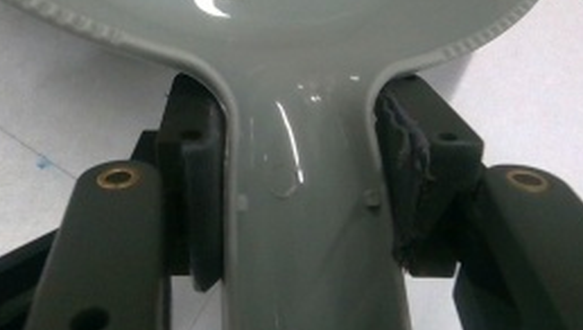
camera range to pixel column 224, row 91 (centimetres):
9.2
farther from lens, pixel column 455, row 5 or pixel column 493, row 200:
pixel column 455, row 5
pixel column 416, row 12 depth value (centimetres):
12.2
